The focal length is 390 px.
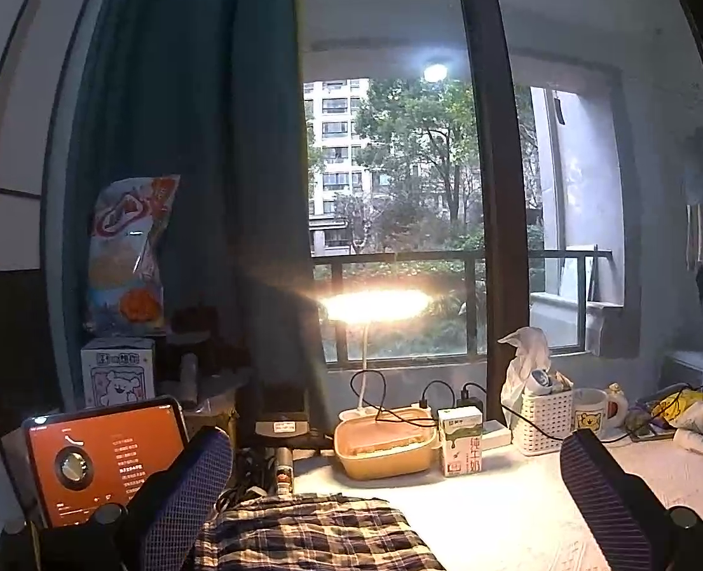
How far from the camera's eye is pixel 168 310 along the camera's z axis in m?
0.65

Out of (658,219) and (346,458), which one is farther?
(658,219)

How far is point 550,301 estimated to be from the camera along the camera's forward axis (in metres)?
2.41

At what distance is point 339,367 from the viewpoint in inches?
26.97

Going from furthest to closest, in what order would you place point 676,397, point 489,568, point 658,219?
point 658,219, point 676,397, point 489,568

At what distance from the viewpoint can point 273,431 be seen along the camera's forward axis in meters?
0.54

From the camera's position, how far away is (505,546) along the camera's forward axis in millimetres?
363

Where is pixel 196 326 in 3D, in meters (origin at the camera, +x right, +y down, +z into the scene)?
(-0.267, 0.065, 0.634)

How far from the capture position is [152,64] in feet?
2.06

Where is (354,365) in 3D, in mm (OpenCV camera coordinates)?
(5, 144, 696)

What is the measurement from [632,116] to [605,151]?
1.097ft

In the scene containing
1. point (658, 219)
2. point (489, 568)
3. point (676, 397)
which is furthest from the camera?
point (658, 219)

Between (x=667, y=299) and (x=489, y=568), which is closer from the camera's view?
(x=489, y=568)

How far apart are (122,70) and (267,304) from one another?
596 mm

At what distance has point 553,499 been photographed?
44.0 cm

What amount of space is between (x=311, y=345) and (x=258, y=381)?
11.4 centimetres

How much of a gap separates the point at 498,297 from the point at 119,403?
69.3 centimetres

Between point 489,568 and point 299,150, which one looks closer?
point 489,568

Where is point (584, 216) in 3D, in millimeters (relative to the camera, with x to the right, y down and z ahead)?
(1628, -526, 2392)

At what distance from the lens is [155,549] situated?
66mm

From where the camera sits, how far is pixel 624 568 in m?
0.06

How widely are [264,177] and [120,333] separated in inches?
13.55

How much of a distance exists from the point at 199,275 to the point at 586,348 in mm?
2319
